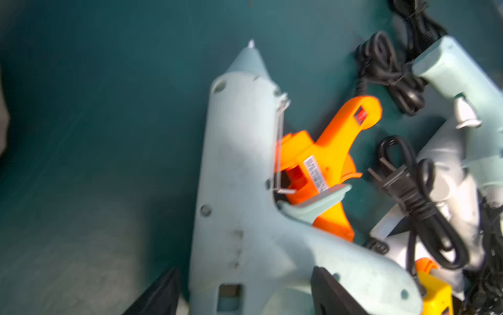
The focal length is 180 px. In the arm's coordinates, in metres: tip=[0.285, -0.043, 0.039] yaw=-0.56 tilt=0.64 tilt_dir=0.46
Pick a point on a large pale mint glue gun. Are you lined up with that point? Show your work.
Large pale mint glue gun: at (239, 163)
Going straight down, the gripper lands at: (248, 266)
Error right in the picture ≈ -0.008 m
Error up in the picture ≈ 0.050 m
Picture right, in the arm's axes = (cos(yaw), sin(yaw)) = (cos(-0.56), sin(-0.56)) = (0.847, -0.531)
Picture up, in the arm's axes = (-sin(yaw), cos(yaw)) = (0.531, 0.847)
Move = error right × picture right + error up × picture up = -0.008 × (0.847, -0.531) + 0.050 × (0.531, 0.847) = (0.020, 0.047) m
New position = tip + move = (0.285, -0.043) + (0.020, 0.047) = (0.305, 0.004) m
Distance to move = √(0.020² + 0.047²) = 0.051 m
Lined up (within 0.02 m)? 0.051 ≥ 0.02, so no
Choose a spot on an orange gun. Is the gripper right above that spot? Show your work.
Orange gun: at (326, 153)
Going straight down, the gripper lands at: (248, 266)
Error right in the picture ≈ 0.059 m
Error up in the picture ≈ 0.060 m
Picture right, in the arm's axes = (cos(yaw), sin(yaw)) = (cos(-0.56), sin(-0.56)) = (0.847, -0.531)
Picture up, in the arm's axes = (-sin(yaw), cos(yaw)) = (0.531, 0.847)
Move = error right × picture right + error up × picture up = 0.059 × (0.847, -0.531) + 0.060 × (0.531, 0.847) = (0.082, 0.019) m
New position = tip + move = (0.285, -0.043) + (0.082, 0.019) = (0.367, -0.024) m
Distance to move = √(0.082² + 0.019²) = 0.084 m
Lined up (within 0.02 m)? 0.084 ≥ 0.02, so no
